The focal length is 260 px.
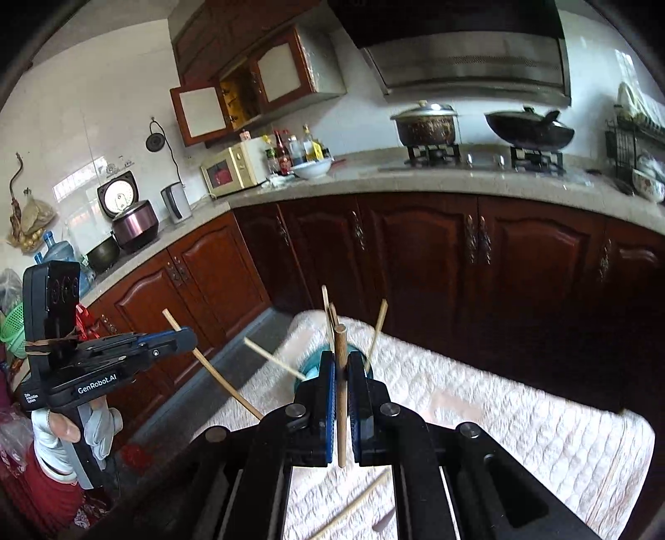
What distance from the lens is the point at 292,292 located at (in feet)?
4.577

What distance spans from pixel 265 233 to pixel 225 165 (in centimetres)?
60.4

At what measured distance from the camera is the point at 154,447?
0.937 meters

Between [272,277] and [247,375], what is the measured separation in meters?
0.568

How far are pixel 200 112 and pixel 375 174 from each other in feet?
3.865

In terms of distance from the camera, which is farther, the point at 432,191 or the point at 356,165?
the point at 356,165

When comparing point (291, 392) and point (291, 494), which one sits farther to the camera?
point (291, 392)

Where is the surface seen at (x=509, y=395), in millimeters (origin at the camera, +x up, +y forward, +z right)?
(-156, 311, 274)

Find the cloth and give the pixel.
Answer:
(519,415)

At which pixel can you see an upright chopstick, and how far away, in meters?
[341,344], 0.121 meters

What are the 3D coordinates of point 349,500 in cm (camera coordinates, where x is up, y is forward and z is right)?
(-30.8, 29.4, 2.2)

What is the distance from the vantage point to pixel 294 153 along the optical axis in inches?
46.52

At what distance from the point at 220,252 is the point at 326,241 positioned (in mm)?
629

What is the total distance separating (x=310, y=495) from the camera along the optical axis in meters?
0.310

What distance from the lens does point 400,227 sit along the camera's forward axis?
788 millimetres

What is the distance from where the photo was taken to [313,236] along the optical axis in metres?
1.040

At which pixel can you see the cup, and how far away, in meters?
[311,365], 0.391 meters

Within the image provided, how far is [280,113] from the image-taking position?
1.177 m

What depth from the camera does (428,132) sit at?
2.217 feet

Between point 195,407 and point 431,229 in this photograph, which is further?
point 195,407
